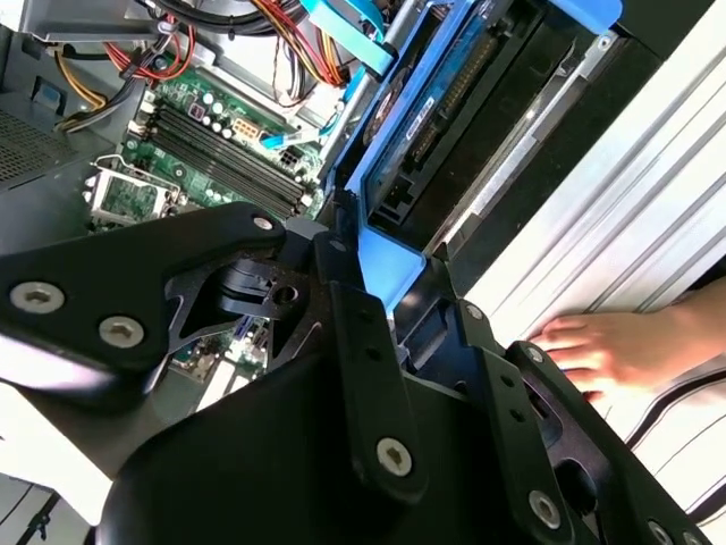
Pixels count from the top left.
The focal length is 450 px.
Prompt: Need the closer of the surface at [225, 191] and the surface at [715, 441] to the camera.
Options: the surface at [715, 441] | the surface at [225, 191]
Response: the surface at [225, 191]

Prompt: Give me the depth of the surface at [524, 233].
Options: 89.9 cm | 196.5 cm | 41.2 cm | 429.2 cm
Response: 41.2 cm

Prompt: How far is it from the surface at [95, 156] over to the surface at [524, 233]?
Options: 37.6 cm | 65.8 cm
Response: 37.6 cm

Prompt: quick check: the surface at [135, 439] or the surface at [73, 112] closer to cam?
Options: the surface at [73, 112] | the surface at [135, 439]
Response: the surface at [135, 439]

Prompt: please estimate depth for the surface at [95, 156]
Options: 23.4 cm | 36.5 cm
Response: 36.5 cm

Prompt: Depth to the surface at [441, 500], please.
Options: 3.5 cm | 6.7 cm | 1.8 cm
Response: 6.7 cm

